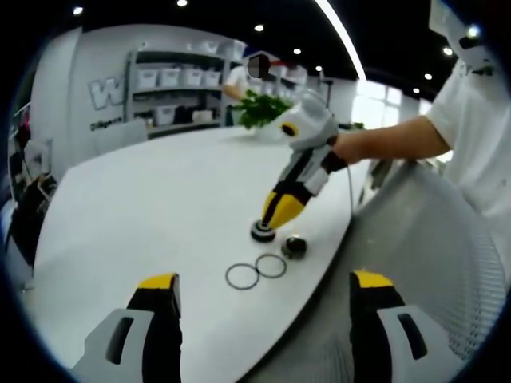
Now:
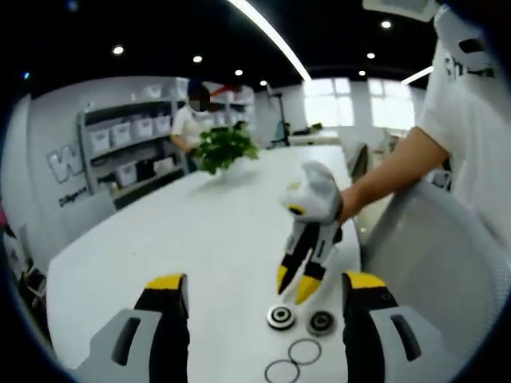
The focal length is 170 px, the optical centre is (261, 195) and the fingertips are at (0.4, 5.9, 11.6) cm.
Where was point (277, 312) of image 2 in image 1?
[261, 222]
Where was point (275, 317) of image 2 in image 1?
[258, 225]
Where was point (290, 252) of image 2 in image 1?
[282, 179]
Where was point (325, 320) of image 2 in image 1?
[300, 246]
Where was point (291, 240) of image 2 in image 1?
[286, 169]
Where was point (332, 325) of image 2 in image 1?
[306, 251]
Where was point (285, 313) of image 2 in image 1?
[267, 225]
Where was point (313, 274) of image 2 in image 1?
[295, 194]
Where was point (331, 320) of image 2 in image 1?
[306, 247]
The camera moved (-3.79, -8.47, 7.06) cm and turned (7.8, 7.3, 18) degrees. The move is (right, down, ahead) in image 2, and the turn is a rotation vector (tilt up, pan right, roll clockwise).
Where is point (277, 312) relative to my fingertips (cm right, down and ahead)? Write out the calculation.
In image 1: (261, 222)
Lens distortion: too large to triangulate
Depth ~ 20.8 cm
Right of the camera ~ 2.3 cm
Down from the camera ~ 17.2 cm
From the fingertips = (right, down, depth) - fingertips = (2.3, 17.2, 20.8) - (0.4, 5.9, 11.6) = (1.9, 11.3, 9.2) cm
Between the fingers? no
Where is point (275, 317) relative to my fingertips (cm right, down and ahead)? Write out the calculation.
In image 1: (258, 225)
Lens distortion: too large to triangulate
Depth ~ 20.1 cm
Right of the camera ~ 2.0 cm
Down from the camera ~ 17.7 cm
From the fingertips = (right, down, depth) - fingertips = (2.0, 17.7, 20.1) - (0.4, 5.9, 11.6) = (1.6, 11.8, 8.5) cm
Between the fingers? no
